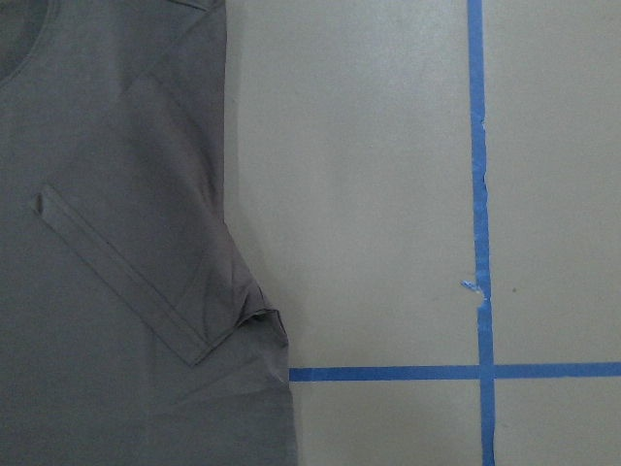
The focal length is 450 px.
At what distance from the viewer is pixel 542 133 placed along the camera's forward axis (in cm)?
31.4

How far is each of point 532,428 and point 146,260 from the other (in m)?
0.30

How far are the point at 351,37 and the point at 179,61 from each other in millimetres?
130

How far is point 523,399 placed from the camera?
0.31m

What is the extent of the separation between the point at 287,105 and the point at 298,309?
0.15 metres

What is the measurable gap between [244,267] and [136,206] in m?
0.09

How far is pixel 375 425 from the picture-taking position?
31.9 centimetres

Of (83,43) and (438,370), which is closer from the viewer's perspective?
(438,370)

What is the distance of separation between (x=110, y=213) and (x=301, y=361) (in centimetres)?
17.9

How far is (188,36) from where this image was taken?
0.34 metres

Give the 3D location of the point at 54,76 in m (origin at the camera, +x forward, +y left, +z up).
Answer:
(0.344, 0.197, 0.119)

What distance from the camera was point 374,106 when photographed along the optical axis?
325 mm

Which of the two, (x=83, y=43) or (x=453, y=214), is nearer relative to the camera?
(x=453, y=214)

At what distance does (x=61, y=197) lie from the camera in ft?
1.11

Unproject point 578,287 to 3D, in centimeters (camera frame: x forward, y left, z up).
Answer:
(31.1, -18.5, -3.9)

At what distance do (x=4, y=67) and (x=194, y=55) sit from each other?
152 mm

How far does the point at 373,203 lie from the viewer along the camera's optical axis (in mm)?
323

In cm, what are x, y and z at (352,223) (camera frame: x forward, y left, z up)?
(32.4, -3.0, 0.6)

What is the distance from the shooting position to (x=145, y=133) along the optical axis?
33.6cm

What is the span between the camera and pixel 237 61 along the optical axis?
33.3 centimetres
